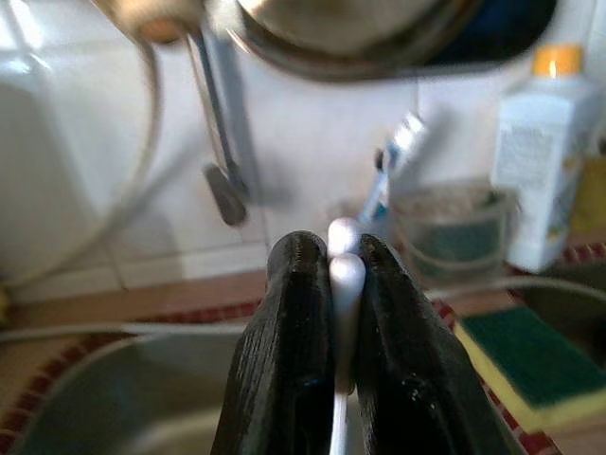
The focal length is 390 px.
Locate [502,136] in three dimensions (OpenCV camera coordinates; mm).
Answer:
(202, -91, 388)

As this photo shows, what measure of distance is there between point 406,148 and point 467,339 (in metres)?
0.176

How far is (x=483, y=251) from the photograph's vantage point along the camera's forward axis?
36.8cm

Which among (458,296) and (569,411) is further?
(458,296)

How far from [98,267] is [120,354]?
0.113 m

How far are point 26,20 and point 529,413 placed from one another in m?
0.516

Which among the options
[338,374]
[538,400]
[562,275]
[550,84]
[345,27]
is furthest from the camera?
[562,275]

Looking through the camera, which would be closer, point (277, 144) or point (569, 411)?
point (569, 411)

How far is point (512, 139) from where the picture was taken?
379 millimetres

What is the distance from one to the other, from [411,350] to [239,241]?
0.407 metres

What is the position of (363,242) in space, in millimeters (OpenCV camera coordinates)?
(14, 4, 91)

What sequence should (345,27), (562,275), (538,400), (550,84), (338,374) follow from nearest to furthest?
(338,374) → (538,400) → (345,27) → (550,84) → (562,275)

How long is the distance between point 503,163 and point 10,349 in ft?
1.775

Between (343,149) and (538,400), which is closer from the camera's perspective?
(538,400)

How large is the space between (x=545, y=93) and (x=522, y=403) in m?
0.269

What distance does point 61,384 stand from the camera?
35.6 centimetres

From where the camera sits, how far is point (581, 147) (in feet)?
1.213

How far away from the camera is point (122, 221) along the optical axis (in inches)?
16.79

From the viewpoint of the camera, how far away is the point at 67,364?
37.0cm

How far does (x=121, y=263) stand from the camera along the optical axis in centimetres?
44.9

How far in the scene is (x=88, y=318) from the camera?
0.419 m

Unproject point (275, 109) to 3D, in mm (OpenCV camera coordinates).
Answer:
(-31, -120, 397)

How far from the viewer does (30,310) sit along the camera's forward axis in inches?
17.17
